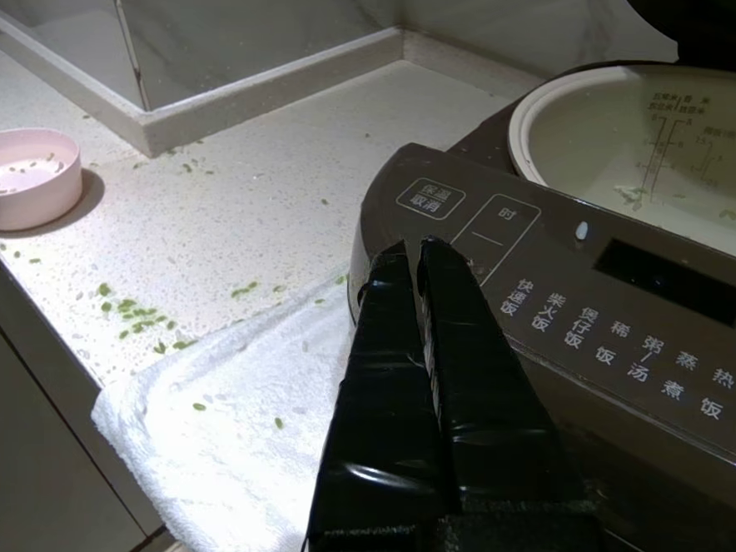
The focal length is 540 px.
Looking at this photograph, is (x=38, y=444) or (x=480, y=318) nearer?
(x=480, y=318)

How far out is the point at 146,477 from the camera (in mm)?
323

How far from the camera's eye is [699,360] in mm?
145

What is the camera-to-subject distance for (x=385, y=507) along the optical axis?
6.8 cm

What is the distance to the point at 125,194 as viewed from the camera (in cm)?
53.6

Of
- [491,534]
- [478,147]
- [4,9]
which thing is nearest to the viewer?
[491,534]

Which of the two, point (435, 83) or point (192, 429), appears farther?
point (435, 83)

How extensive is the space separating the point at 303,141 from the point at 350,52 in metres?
0.190

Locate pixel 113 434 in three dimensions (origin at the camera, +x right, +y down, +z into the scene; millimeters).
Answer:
(-164, 102, 345)

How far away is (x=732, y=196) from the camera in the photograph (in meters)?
0.387

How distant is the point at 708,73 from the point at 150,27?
49.1 centimetres

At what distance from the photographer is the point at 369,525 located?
6.6 cm

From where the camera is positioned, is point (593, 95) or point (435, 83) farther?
point (435, 83)

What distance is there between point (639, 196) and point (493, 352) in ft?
1.212

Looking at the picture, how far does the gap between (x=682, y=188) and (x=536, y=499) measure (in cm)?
40.8

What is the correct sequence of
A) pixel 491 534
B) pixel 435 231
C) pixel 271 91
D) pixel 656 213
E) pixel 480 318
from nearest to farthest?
pixel 491 534
pixel 480 318
pixel 435 231
pixel 656 213
pixel 271 91

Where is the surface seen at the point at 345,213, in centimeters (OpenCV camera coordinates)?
(-2.3, -6.0, 52.0)

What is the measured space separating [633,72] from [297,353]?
0.982ft

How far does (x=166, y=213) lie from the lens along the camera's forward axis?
1.688 feet

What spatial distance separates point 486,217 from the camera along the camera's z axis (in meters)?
0.192

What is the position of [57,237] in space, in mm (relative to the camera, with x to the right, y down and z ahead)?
(-281, -34, 488)

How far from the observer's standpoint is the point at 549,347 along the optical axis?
5.96 inches

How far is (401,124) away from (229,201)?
24.7cm
